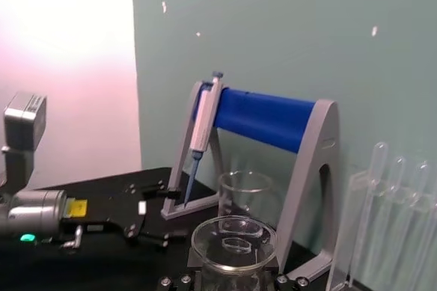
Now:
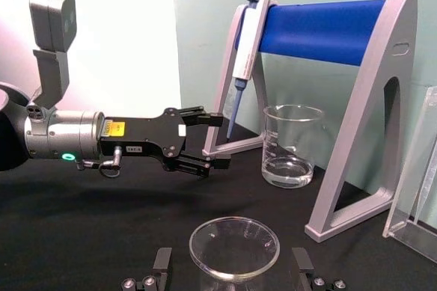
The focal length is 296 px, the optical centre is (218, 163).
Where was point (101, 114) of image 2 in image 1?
[63, 193]
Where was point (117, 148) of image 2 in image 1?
[79, 228]
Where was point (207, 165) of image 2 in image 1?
[165, 243]
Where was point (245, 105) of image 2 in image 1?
[203, 165]
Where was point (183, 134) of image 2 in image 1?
[143, 211]
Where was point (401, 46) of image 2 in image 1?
[328, 140]
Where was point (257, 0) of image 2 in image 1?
[211, 84]
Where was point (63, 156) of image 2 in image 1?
[23, 237]
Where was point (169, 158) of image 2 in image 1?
[129, 238]
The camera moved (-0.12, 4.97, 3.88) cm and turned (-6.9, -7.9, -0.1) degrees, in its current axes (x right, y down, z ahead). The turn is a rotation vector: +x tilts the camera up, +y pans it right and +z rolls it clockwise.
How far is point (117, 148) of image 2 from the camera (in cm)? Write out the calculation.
In image 1: (79, 228)
Lens distortion: small
With the camera's turn undone = (79, 228) rotated by (6.9, 7.9, 0.1) degrees = (128, 189)
Disparity in y = 189 - 148 = 41 px
Pixels from centre = 189 - 163 = 26 px
Depth = (focal length · move down - pixels from centre · move ahead) / disparity = (296 · 4.97 - 26 · 3.88) / 41 = (1471.12 - 100.88) / 41 = 1370.24 / 41 = 33.4 cm
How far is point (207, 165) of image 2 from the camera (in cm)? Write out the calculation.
In image 1: (165, 243)
Lens distortion: small
With the camera's turn undone = (165, 243) rotated by (6.9, 7.9, 0.1) degrees = (207, 205)
Disparity in y = 205 - 165 = 40 px
Pixels from centre = 205 - 163 = 42 px
Depth = (focal length · move down - pixels from centre · move ahead) / disparity = (296 · 4.97 - 42 · 3.88) / 40 = (1471.12 - 162.96) / 40 = 1308.16 / 40 = 32.7 cm
